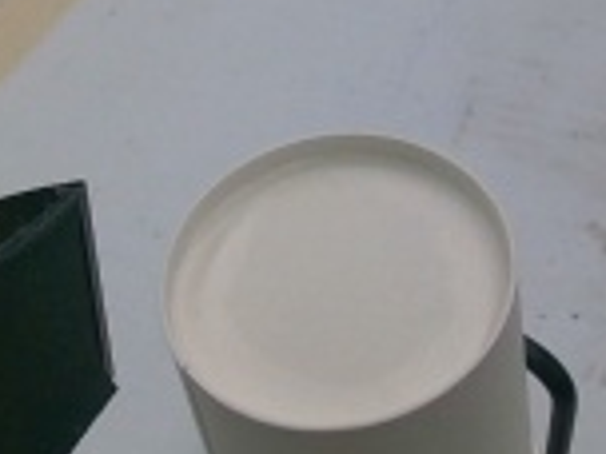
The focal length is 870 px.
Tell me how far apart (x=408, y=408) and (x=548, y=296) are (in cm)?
25.6

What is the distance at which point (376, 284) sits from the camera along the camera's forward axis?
0.13 meters

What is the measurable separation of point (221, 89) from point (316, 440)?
1.167ft

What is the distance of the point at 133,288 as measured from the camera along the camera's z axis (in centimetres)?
39.0

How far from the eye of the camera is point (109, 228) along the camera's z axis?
0.41m

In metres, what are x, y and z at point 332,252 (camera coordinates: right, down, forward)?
(0.005, 0.004, 0.138)

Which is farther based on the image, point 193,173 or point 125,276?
point 193,173

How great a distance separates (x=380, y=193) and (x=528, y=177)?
272 mm

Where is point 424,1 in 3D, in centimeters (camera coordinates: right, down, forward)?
(7.0, -12.8, 48.4)

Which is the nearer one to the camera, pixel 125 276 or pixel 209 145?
pixel 125 276

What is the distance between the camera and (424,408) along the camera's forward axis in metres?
0.12

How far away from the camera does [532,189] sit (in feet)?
1.29

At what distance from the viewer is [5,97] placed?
0.48 metres

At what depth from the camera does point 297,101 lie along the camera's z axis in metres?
0.45

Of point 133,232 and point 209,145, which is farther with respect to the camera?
point 209,145

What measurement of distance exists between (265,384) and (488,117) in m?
0.32

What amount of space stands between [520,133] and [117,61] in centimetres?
21.9

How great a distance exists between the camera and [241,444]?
131 millimetres

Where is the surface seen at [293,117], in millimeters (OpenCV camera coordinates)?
(-4, -55, 441)

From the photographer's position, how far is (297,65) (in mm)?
464

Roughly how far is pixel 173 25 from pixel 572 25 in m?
0.22
